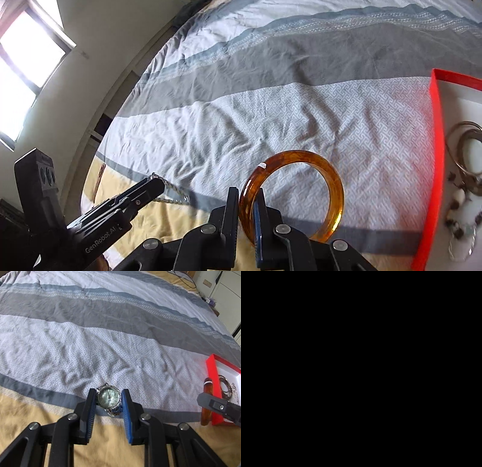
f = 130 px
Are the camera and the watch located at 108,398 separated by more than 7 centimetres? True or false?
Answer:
True
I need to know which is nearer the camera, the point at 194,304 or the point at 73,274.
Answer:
The closer one is the point at 73,274.
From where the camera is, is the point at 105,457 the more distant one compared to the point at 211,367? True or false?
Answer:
False
